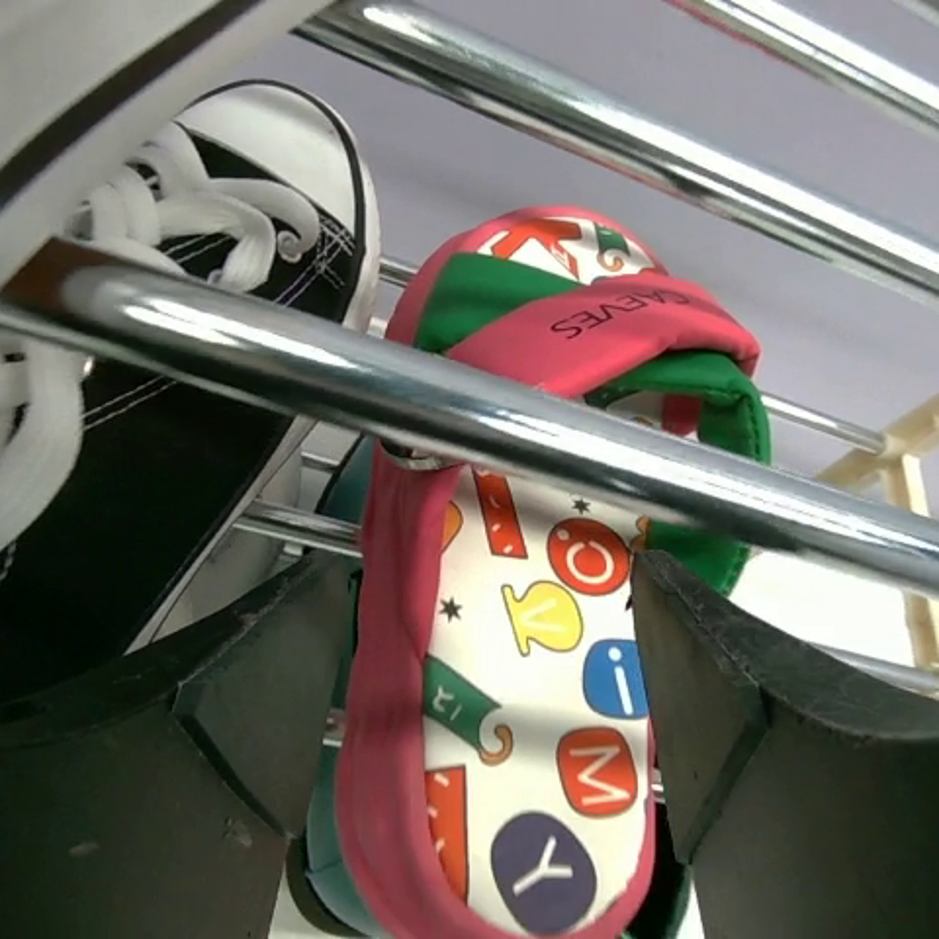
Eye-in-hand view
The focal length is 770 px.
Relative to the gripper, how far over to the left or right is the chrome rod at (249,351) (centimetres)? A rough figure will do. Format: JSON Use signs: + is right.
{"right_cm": -2}
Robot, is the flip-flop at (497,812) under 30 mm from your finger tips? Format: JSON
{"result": false}
